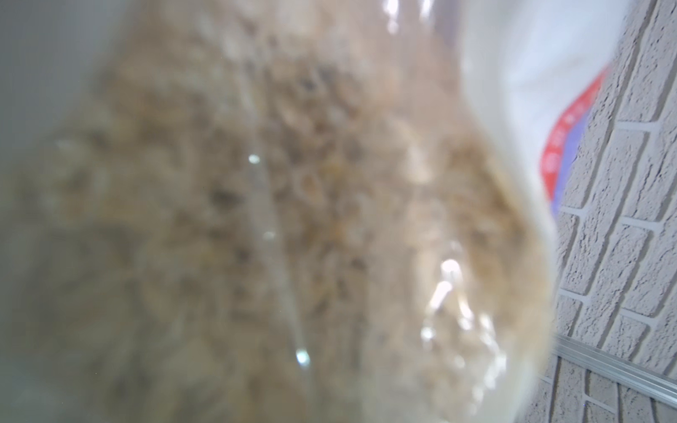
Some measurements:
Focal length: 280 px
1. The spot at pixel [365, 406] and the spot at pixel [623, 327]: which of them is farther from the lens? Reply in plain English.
My answer is the spot at pixel [623, 327].
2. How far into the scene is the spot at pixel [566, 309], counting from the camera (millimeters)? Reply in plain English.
Looks like 556 millimeters.
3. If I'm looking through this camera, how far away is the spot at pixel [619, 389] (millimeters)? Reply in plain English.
501 millimeters, roughly.
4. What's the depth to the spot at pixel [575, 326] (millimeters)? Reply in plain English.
Depth: 556 millimeters.
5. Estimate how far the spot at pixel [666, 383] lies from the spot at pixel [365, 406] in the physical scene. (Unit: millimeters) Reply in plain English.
That's roughly 737 millimeters.
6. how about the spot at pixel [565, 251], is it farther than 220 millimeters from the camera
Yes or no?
yes
